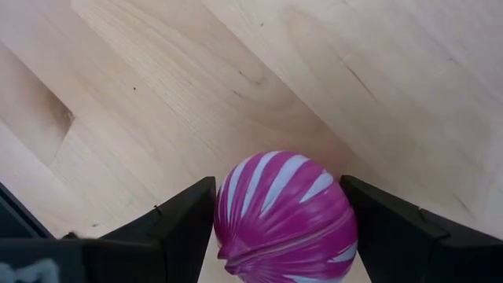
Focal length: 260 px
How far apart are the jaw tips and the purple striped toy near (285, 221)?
That's about 31 mm.
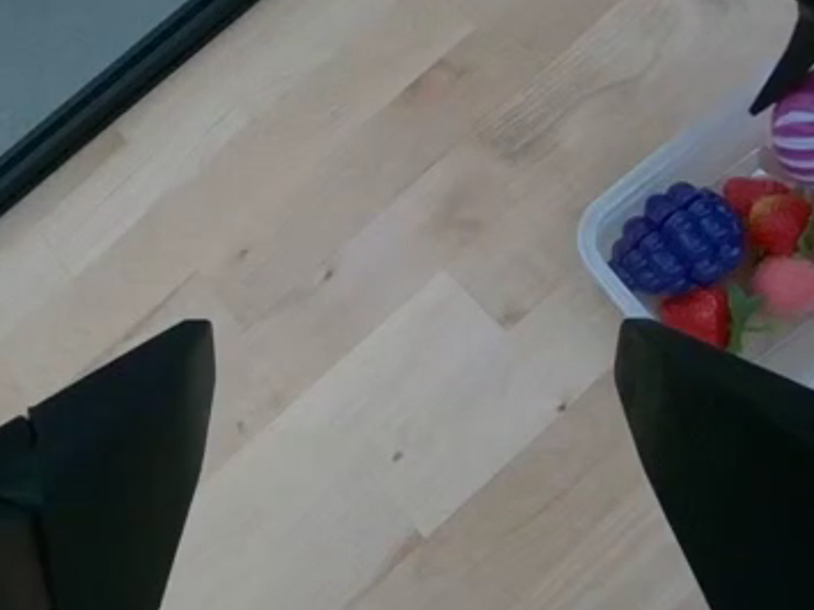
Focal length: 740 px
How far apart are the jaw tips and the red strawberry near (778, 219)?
That's about 288 mm.
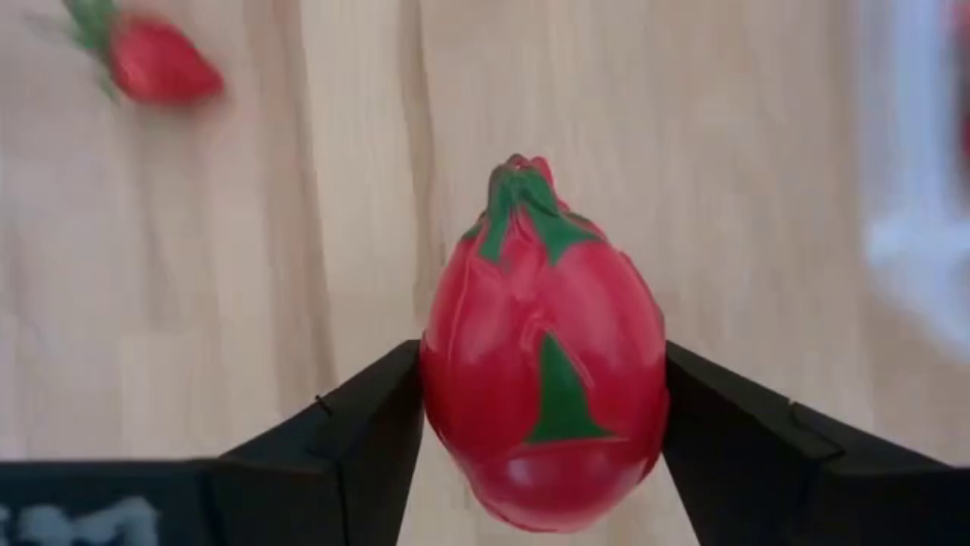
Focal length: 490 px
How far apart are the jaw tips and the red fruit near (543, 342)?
That's about 32 mm.
